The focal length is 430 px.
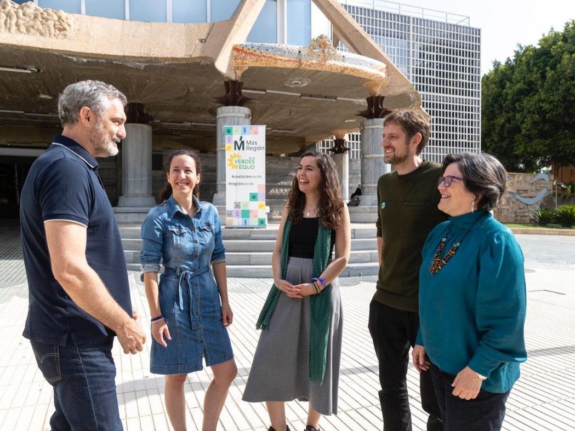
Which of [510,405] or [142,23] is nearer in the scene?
[510,405]

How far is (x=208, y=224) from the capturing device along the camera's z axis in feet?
8.38

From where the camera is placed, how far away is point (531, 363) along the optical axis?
12.9ft

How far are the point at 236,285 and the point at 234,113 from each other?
17.5ft

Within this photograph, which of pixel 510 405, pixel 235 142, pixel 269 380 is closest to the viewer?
pixel 269 380

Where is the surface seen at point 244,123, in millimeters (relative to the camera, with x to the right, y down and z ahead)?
(-1130, -2394, 11050)

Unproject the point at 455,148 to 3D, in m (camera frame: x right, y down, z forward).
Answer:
(27.35, -10.92, 70.63)

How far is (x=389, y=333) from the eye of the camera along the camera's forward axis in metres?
2.41

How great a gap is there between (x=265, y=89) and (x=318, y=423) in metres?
11.4

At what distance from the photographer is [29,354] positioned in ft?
12.8

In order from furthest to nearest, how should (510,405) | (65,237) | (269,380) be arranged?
(510,405) → (269,380) → (65,237)

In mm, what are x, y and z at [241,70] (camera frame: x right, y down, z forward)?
(-1147, -3608, 10560)

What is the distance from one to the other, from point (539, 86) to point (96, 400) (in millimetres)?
39459

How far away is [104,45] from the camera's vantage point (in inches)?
365

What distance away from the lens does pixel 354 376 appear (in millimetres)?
3595

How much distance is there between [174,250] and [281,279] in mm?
687

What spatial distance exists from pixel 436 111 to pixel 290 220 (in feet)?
249

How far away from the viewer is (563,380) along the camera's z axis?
3.53m

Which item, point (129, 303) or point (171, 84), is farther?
point (171, 84)

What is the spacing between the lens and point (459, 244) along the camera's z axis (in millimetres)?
1773

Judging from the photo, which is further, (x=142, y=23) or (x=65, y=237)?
(x=142, y=23)

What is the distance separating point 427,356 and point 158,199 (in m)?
1.87

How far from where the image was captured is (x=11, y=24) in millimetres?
8529
